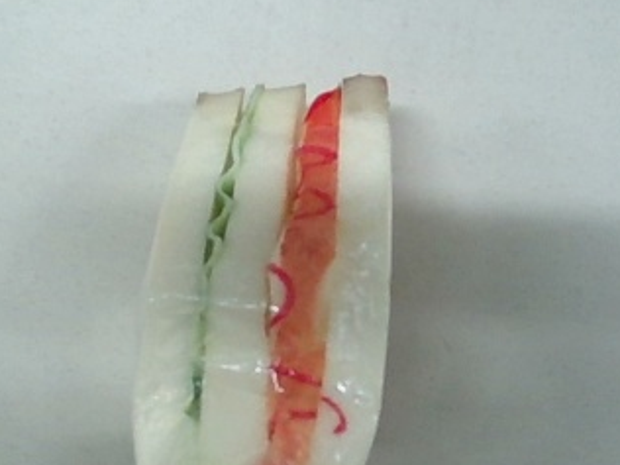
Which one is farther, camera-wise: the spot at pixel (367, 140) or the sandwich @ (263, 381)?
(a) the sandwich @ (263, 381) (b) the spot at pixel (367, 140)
b
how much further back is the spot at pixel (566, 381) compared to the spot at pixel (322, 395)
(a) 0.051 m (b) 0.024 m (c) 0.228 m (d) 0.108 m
d
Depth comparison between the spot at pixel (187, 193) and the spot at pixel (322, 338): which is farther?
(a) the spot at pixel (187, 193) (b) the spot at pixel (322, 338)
a
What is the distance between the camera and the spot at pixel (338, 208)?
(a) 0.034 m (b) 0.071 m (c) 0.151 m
c
